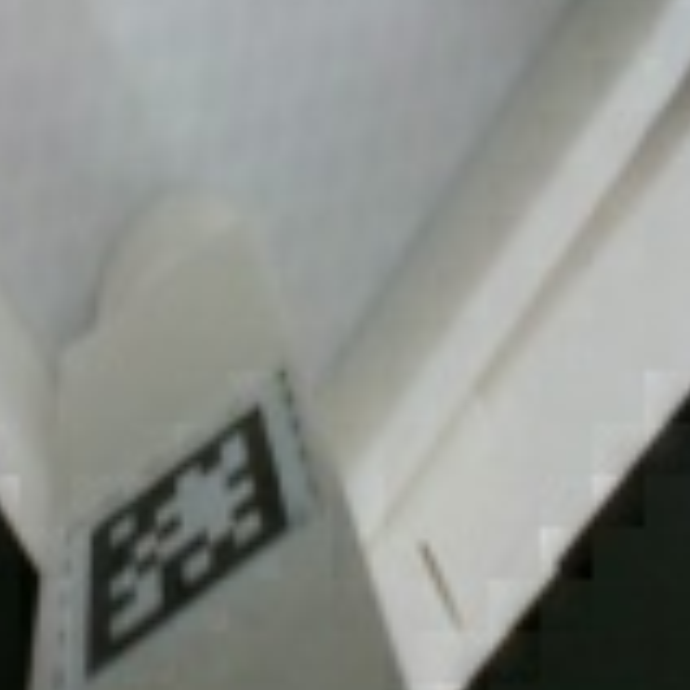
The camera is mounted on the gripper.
**Question:** Depth-wise, the surface at (673,354) or the surface at (628,634): which comes first?
**Answer:** The surface at (673,354)

**Question:** How much distance separates the camera from the surface at (497,270), in m?
**Answer:** Around 0.163 meters

**Question:** What's the length of the vector from the surface at (647,569) to the surface at (497,270), in m?
**Answer:** Around 0.067 meters

**Question:** Hey, which is nearer the camera, the surface at (647,569) or the surface at (126,211)?
**Answer:** The surface at (126,211)

